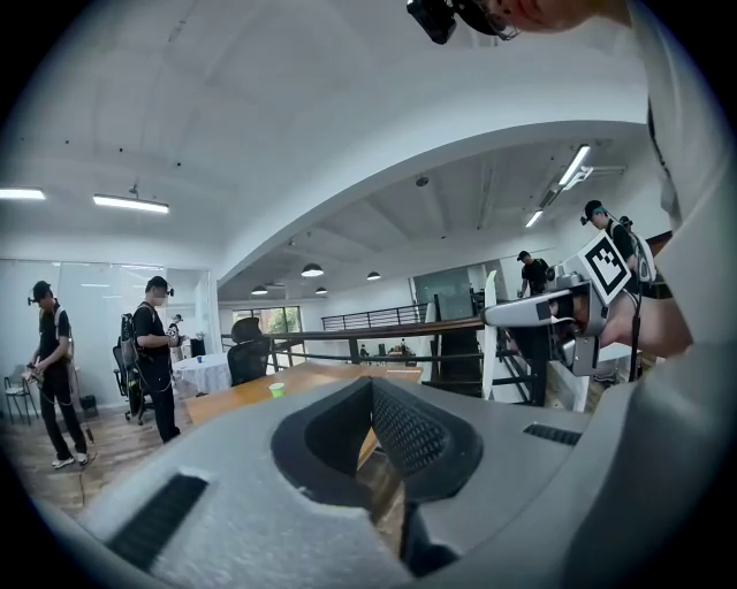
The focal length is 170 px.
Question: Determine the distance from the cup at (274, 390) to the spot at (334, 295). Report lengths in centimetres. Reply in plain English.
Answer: Approximately 840 cm.

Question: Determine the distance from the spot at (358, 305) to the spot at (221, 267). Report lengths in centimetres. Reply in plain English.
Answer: Approximately 620 cm.

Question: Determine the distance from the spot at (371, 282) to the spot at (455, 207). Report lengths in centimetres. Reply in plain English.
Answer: Approximately 483 cm.

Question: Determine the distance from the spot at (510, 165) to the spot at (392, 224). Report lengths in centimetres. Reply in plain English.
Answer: Approximately 364 cm.

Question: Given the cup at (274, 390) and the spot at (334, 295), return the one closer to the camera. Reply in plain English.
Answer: That would be the cup at (274, 390).

